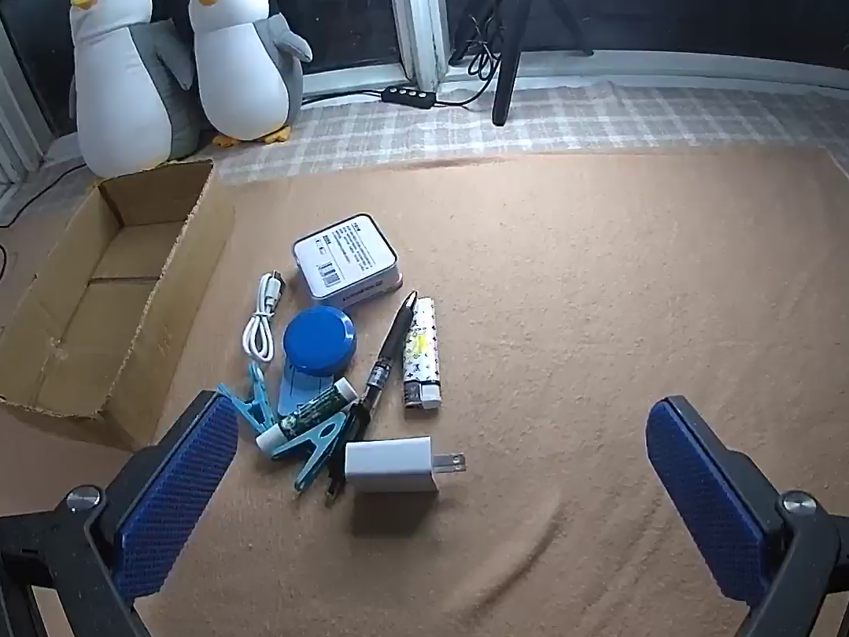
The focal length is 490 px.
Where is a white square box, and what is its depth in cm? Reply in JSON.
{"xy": [348, 257], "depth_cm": 36.1}
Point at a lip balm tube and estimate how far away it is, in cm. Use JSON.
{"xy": [308, 415], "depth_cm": 28.1}
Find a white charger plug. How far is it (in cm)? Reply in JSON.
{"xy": [395, 466], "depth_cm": 23.8}
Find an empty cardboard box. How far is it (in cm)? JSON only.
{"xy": [104, 309], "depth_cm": 37.9}
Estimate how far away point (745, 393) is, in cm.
27.1
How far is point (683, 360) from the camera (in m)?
0.298
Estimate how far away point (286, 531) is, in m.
0.246
